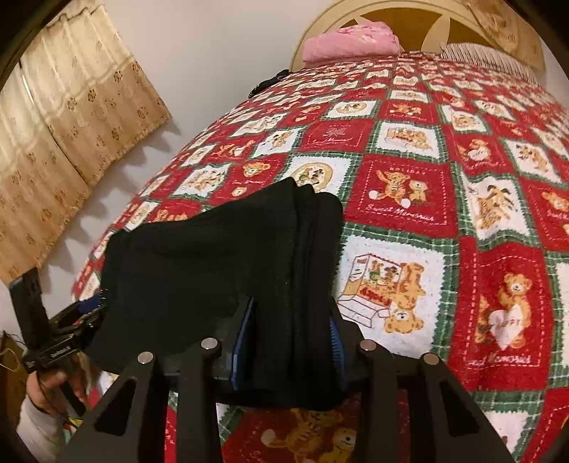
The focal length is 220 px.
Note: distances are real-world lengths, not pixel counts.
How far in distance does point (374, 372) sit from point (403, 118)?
0.32 metres

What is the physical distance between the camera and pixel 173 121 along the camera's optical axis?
128.4cm

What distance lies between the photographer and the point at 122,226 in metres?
0.41

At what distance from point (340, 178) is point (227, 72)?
195.1cm

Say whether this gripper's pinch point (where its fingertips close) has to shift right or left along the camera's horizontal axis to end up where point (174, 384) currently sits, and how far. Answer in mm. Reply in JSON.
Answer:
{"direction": "left", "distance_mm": 41}

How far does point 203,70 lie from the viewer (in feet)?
4.32

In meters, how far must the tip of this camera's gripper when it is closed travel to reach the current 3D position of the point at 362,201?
0.11

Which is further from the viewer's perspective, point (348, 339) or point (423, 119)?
point (423, 119)

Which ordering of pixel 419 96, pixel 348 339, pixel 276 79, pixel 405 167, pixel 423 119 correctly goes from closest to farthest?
pixel 348 339
pixel 405 167
pixel 423 119
pixel 419 96
pixel 276 79

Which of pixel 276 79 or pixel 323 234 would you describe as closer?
pixel 323 234

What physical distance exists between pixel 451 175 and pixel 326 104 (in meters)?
0.32

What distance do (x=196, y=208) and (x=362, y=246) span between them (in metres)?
0.23

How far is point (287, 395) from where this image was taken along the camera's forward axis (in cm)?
9.1

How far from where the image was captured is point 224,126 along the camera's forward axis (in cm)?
56.9

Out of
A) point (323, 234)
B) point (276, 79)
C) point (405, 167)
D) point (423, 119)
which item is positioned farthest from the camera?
point (276, 79)

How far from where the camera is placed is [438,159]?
173mm

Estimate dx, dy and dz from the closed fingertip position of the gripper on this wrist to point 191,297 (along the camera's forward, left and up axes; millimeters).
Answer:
(26, 75, -5)

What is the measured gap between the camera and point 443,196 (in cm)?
14.5

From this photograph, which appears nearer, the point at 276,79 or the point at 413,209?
the point at 413,209

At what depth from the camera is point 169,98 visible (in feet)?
3.92

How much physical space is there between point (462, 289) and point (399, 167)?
13.3 centimetres

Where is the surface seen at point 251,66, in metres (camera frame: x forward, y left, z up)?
(1.410, 0.303, 1.521)

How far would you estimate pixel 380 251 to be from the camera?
14.2cm

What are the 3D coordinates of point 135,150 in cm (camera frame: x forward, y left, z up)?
(111.9, 102.1, 62.9)

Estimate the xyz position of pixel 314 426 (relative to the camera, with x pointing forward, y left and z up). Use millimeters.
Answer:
(88, -15, -99)

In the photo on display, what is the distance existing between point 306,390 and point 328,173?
0.645 ft

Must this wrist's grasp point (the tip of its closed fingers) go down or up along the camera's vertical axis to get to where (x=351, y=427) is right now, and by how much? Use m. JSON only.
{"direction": "down", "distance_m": 0.059}
